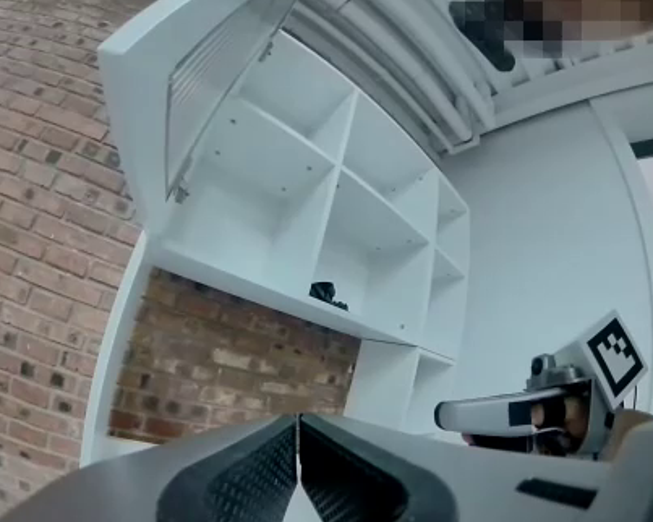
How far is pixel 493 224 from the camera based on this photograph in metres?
1.229

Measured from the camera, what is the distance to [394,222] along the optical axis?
730 mm

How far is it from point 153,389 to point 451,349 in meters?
0.986

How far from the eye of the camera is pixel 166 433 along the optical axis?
18.77 inches

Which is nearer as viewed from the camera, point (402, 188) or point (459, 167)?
point (402, 188)

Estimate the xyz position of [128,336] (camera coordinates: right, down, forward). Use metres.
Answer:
(-0.487, 0.175, 0.471)

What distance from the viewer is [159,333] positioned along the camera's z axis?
0.526 meters

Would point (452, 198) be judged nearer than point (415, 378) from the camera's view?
No

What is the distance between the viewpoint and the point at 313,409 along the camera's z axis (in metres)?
0.778

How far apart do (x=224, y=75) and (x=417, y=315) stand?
71.8 centimetres

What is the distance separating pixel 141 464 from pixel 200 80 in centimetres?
29.4

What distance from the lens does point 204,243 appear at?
569mm

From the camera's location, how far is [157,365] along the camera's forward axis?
50.8cm

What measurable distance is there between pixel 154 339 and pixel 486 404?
67.8 cm

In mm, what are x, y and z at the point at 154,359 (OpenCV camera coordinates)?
(-442, 245, 506)

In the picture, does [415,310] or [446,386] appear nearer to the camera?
[415,310]

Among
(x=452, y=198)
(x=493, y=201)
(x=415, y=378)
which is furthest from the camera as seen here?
(x=493, y=201)

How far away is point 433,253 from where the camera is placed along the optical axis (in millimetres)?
774

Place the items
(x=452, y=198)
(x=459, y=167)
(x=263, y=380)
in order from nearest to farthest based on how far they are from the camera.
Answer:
(x=263, y=380)
(x=452, y=198)
(x=459, y=167)

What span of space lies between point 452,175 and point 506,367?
1.223 meters

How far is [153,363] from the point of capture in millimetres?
501

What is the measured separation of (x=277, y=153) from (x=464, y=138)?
134.0cm

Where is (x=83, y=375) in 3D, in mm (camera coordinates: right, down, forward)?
(-594, 263, 387)
